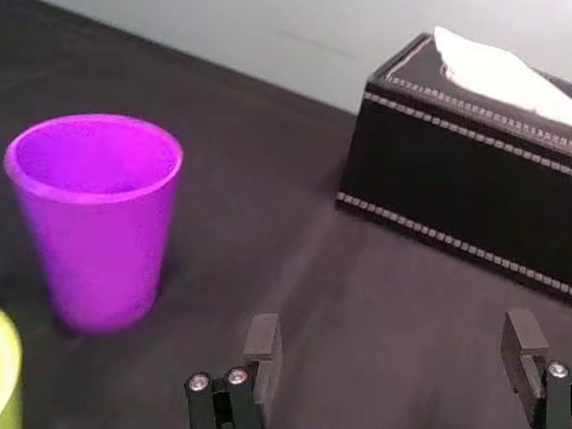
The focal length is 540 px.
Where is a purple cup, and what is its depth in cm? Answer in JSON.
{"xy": [94, 176], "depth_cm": 25.0}
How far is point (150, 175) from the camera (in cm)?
24.9
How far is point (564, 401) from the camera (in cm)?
14.9
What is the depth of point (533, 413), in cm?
15.5
